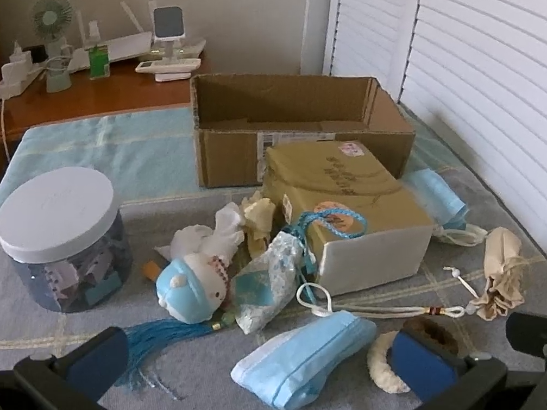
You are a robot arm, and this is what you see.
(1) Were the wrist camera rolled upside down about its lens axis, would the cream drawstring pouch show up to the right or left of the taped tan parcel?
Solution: left
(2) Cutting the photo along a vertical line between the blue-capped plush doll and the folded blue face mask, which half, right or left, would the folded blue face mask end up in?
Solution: right
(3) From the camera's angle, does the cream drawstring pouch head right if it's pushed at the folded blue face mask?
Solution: no
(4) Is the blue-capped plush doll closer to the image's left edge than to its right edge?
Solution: yes
